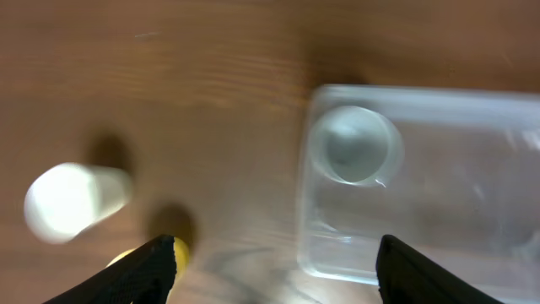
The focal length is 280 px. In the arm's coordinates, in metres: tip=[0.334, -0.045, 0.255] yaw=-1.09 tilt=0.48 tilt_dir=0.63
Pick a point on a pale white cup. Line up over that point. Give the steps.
Pale white cup: pixel (79, 192)
Going straight down, the gripper lands at: (286, 182)
Offset right in the picture ≈ -0.229 m
Offset up in the picture ≈ -0.009 m
Picture right, in the arm's axes = (cos(yaw), sin(yaw)) = (cos(-1.09), sin(-1.09)) = (0.462, -0.887)
Picture up, in the arm's axes = (-sin(yaw), cos(yaw)) = (0.887, 0.462)
Move = offset right · picture right + offset up · picture up = -0.229 · (0.462, -0.887) + (-0.009) · (0.887, 0.462) = (-0.114, 0.199) m
Target = tip + move = (0.334, -0.045) + (-0.114, 0.199) = (0.220, 0.154) m
Distance to move = √((-0.114)² + 0.199²) = 0.229 m
Lined up already (within 0.02 m)? 0.229 ≥ 0.02, so no
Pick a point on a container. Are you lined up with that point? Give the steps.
Container: pixel (452, 198)
Going straight down, the gripper lands at: (286, 182)
Offset right in the picture ≈ 0.210 m
Offset up in the picture ≈ -0.018 m
Picture right, in the arm's axes = (cos(yaw), sin(yaw)) = (cos(-1.09), sin(-1.09)) = (0.462, -0.887)
Picture up, in the arm's axes = (-sin(yaw), cos(yaw)) = (0.887, 0.462)
Move = offset right · picture right + offset up · picture up = 0.210 · (0.462, -0.887) + (-0.018) · (0.887, 0.462) = (0.081, -0.195) m
Target = tip + move = (0.334, -0.045) + (0.081, -0.195) = (0.415, -0.240) m
Distance to move = √(0.081² + (-0.195)²) = 0.211 m
Lined up (within 0.02 m)? 0.211 ≥ 0.02, so no
